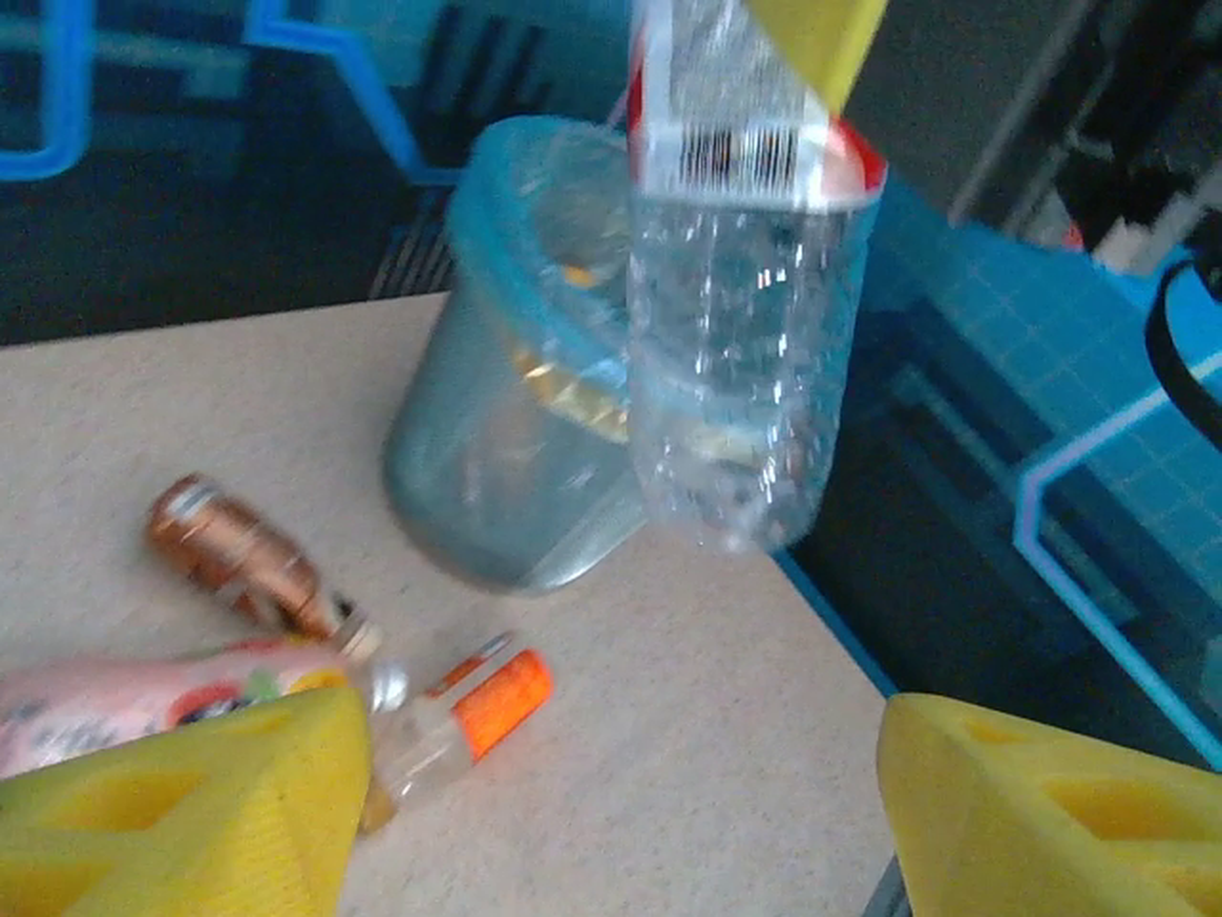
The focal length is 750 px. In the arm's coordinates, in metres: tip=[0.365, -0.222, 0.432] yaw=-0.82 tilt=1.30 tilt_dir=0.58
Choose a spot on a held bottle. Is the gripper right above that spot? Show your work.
Held bottle: at (745, 344)
Spot straight below the gripper: below the picture
Error right in the picture ≈ 0.042 m
Error up in the picture ≈ 0.117 m
Picture right, in the arm's axes = (cos(yaw), sin(yaw)) = (cos(-0.82), sin(-0.82)) = (0.682, -0.731)
Picture up, in the arm's axes = (-sin(yaw), cos(yaw)) = (0.731, 0.682)
Move = error right × picture right + error up × picture up = 0.042 × (0.682, -0.731) + 0.117 × (0.731, 0.682) = (0.114, 0.049) m
New position = tip + move = (0.365, -0.222) + (0.114, 0.049) = (0.479, -0.173) m
Distance to move = √(0.114² + 0.049²) = 0.124 m
Lined up (within 0.02 m)? 0.124 ≥ 0.02, so no
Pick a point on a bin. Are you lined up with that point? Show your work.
Bin: at (518, 402)
Spot straight below the gripper: below the picture
Error right in the picture ≈ 0.056 m
Error up in the picture ≈ 0.306 m
Picture right, in the arm's axes = (cos(yaw), sin(yaw)) = (cos(-0.82), sin(-0.82)) = (0.682, -0.731)
Picture up, in the arm's axes = (-sin(yaw), cos(yaw)) = (0.731, 0.682)
Move = error right × picture right + error up × picture up = 0.056 × (0.682, -0.731) + 0.306 × (0.731, 0.682) = (0.262, 0.168) m
New position = tip + move = (0.365, -0.222) + (0.262, 0.168) = (0.627, -0.054) m
Distance to move = √(0.262² + 0.168²) = 0.311 m
Lined up (within 0.02 m)? 0.311 ≥ 0.02, so no
